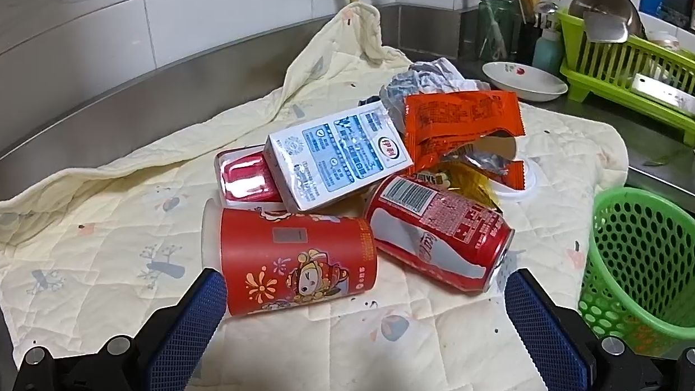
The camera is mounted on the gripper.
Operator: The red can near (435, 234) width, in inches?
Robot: roughly 2.5 in
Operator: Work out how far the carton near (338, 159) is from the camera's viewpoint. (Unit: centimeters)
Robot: roughly 26.4 cm
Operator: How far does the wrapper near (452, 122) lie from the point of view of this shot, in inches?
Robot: roughly 11.5 in
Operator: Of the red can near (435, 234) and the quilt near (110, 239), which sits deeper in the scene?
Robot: the quilt
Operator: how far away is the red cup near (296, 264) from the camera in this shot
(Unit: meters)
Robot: roughly 0.208 m
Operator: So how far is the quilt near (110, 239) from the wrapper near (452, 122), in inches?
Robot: roughly 14.1 in
